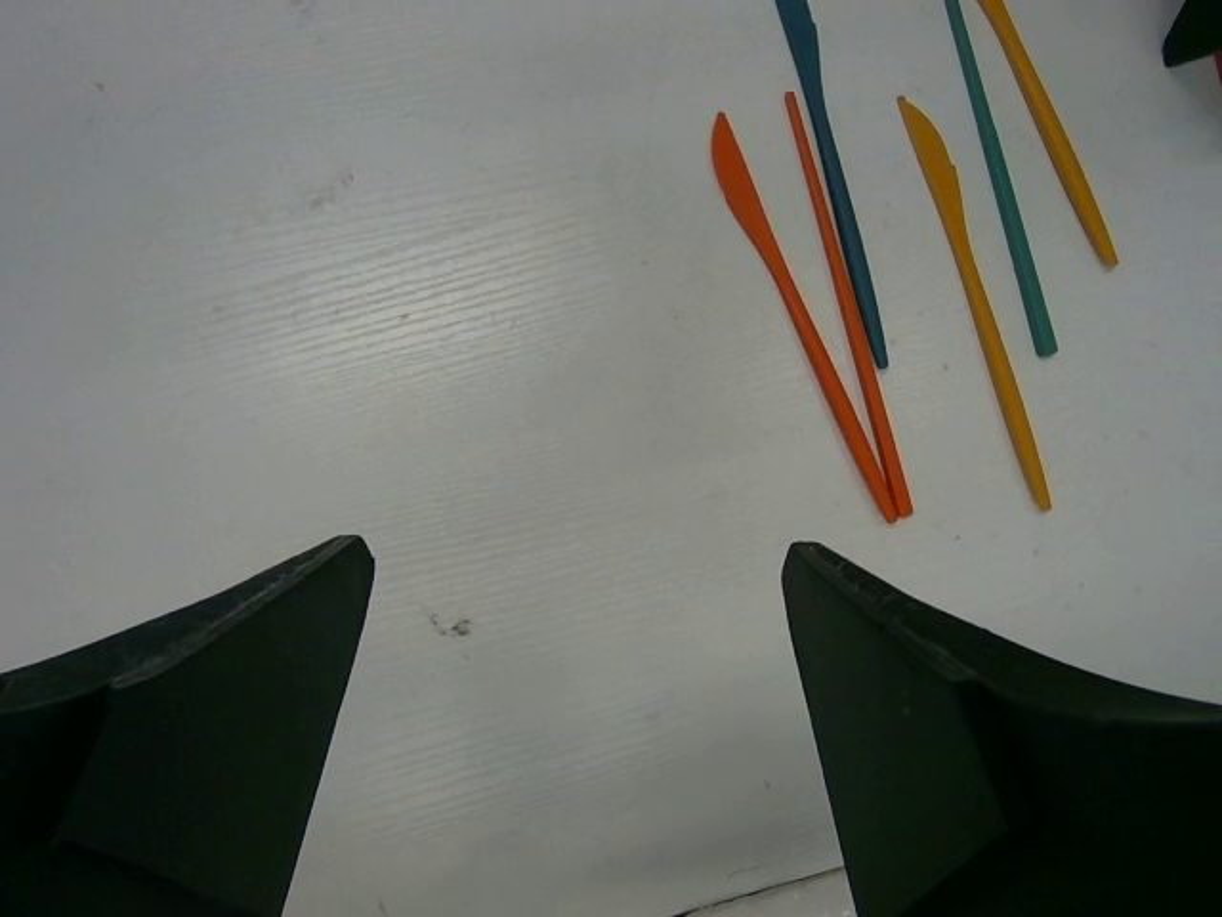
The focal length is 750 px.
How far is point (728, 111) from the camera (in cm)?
31.4
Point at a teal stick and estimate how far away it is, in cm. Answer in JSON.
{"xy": [1016, 237], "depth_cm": 31.6}
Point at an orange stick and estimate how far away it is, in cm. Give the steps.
Pixel: (732, 170)
Endpoints: (714, 130), (882, 514)
Size in pixels = √((882 − 714)² + (514 − 130)²) = 419 px
Physical size ≈ 17.6 cm
Distance from the camera = focal length × physical size / size in pixels = 750 × 17.6 / 419 = 31.5 cm
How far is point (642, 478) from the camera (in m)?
0.31
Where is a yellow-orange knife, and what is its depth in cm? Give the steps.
Pixel: (927, 142)
Endpoints: (918, 110), (1051, 506)
Size in pixels = √((1051 − 918)² + (506 − 110)²) = 418 px
Physical size ≈ 17.9 cm
Distance from the camera = focal length × physical size / size in pixels = 750 × 17.9 / 418 = 32.1 cm
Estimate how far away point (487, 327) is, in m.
0.31
